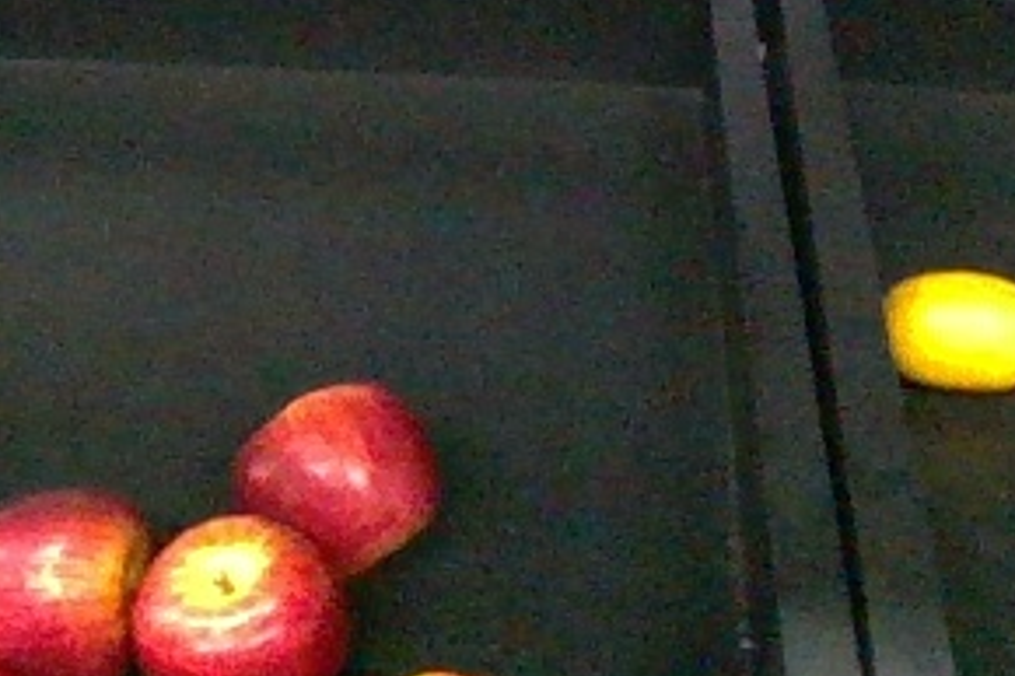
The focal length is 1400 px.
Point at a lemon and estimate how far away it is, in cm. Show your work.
Position in the image: (967, 330)
Endpoints: (974, 271), (974, 390)
Size in pixels = 390 - 271 = 119 px
Physical size ~ 5.8 cm
Depth = focal length * physical size / size in pixels = 1400 * 5.8 / 119 = 68.2 cm
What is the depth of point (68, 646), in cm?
51.5
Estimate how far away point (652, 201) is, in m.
0.817
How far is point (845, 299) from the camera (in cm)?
64.6
